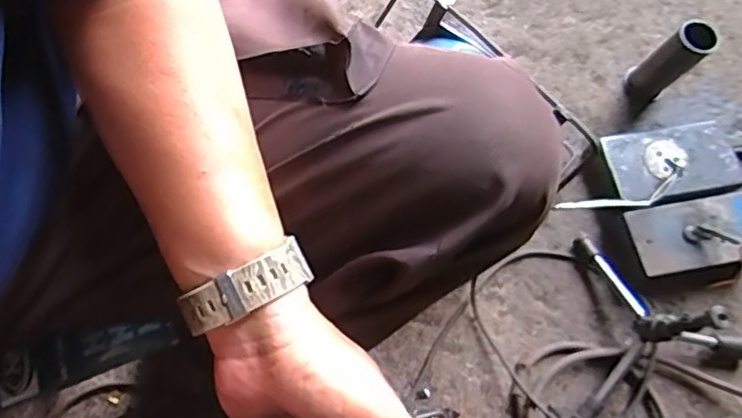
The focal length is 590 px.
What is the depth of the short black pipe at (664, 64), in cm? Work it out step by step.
Endpoints: (627, 99), (711, 26)
Actual size ≈ 15.0 cm
Size in the image = √((711 − 627)² + (99 − 26)²) = 111 px
Depth = focal length × actual size ÷ size in the image = 590 × 15.0 ÷ 111 = 79.7 cm
